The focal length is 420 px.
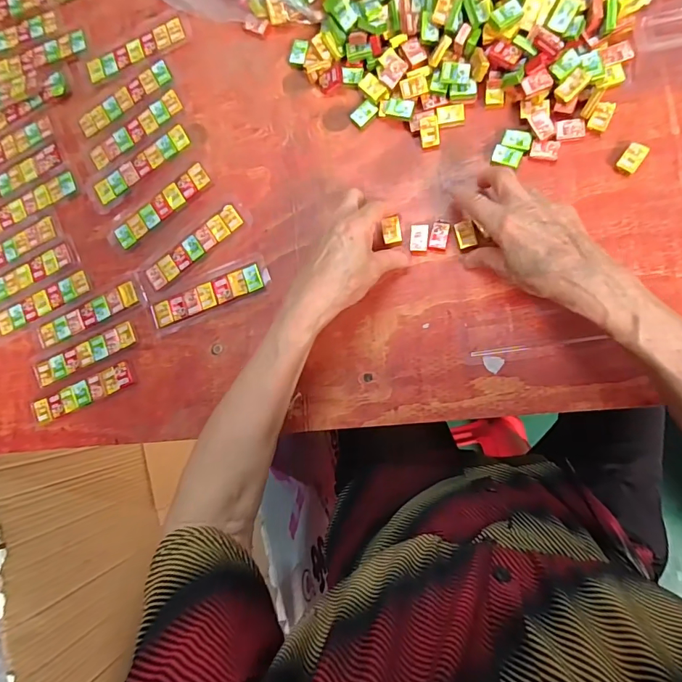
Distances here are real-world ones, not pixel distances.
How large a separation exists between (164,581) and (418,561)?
0.577 ft

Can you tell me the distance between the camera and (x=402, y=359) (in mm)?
403

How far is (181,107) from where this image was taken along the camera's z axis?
468 mm

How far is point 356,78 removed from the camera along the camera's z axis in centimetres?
42.2

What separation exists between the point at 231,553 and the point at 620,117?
0.490 meters

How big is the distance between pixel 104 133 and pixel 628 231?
21.69 inches

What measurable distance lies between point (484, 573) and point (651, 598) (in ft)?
0.343

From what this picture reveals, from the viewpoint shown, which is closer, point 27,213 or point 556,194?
point 556,194

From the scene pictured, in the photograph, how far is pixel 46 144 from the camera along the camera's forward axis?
0.496 m

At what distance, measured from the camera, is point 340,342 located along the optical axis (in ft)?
1.370

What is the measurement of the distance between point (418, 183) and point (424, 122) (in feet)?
0.179

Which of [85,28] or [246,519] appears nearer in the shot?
[246,519]

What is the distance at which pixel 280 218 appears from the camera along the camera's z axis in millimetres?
437

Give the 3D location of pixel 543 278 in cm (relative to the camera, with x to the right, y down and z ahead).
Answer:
(15.3, -4.7, 31.3)

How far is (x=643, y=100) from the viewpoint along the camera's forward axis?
37.0 centimetres

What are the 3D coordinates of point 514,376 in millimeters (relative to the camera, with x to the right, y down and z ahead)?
(160, 32, 381)

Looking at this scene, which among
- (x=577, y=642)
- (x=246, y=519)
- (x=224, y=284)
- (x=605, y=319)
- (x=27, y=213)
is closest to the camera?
(x=577, y=642)

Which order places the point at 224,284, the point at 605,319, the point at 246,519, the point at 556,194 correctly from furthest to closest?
the point at 224,284 → the point at 556,194 → the point at 246,519 → the point at 605,319

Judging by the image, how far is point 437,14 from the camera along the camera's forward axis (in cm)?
37.7

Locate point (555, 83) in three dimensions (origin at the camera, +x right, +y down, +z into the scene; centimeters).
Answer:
(19.3, -23.1, 37.1)

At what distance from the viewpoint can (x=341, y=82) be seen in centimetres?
42.2

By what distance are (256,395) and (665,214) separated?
385mm

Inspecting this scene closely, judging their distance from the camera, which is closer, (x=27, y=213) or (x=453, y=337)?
(x=453, y=337)
